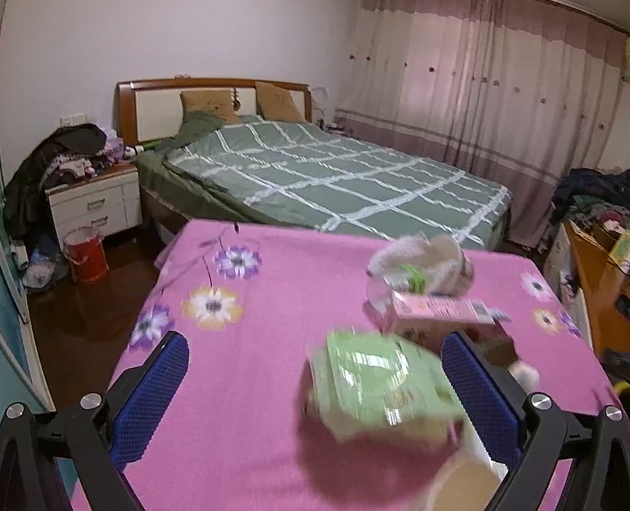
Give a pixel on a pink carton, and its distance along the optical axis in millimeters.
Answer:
[440, 310], 312 millimeters

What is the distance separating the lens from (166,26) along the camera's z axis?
62.01 inches

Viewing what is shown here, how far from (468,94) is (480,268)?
285.9 centimetres

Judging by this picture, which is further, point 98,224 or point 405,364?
point 98,224

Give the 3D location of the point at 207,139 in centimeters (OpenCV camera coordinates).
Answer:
(-67.2, -72.4, 176.0)

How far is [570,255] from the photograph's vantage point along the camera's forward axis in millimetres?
1288

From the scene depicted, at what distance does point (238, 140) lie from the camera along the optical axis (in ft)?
6.255

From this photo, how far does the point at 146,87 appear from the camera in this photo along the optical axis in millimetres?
1656

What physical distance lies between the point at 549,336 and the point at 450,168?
2128 millimetres

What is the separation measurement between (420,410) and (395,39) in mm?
3599

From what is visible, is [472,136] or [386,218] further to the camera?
[472,136]

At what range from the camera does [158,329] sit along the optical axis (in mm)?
297

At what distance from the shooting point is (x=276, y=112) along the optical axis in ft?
8.052

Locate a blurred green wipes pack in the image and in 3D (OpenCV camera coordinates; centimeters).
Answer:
[379,385], at (4.9, 9.9, 21.9)

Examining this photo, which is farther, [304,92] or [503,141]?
[304,92]

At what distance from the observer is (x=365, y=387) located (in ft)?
0.713

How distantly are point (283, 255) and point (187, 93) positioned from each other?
2057mm

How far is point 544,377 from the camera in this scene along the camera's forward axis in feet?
0.937

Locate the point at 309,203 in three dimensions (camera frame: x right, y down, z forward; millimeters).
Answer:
(-20, -192, 1135)
